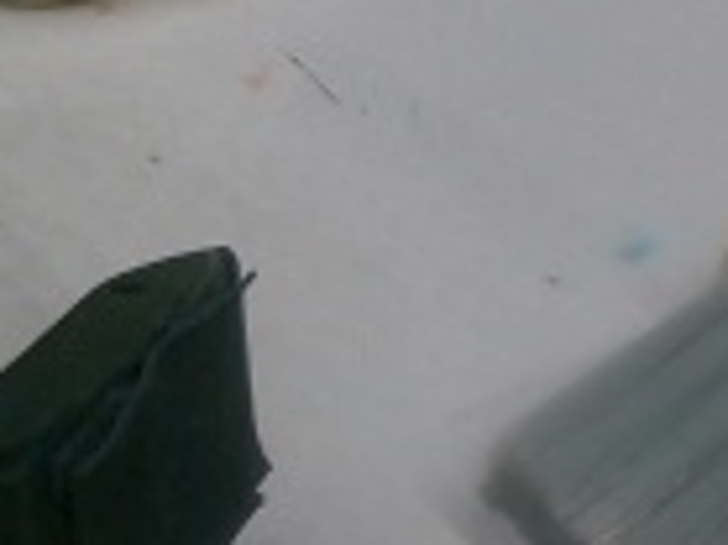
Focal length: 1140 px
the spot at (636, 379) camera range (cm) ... 20
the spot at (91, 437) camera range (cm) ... 7
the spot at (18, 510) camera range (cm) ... 7
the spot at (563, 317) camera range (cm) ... 22
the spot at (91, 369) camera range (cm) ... 8
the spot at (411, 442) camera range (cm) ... 19
